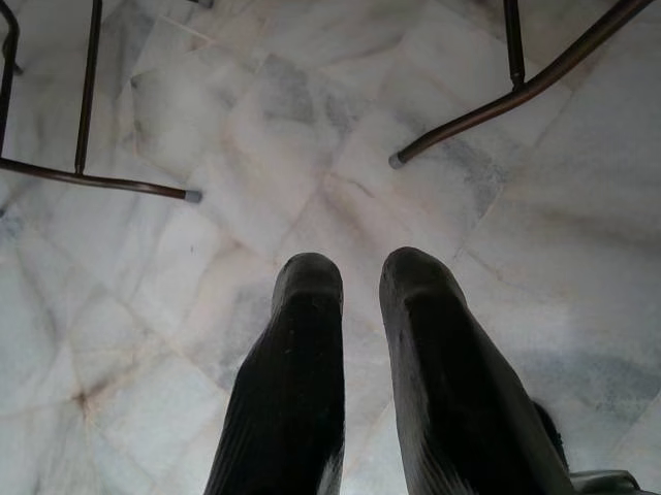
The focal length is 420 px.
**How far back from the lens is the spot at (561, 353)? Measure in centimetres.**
59.2

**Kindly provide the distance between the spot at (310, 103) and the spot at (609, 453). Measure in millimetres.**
737

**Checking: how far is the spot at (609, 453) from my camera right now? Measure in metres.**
0.555

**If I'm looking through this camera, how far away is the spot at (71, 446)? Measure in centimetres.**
86.1

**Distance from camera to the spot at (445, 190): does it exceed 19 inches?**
yes

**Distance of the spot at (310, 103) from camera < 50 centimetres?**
no

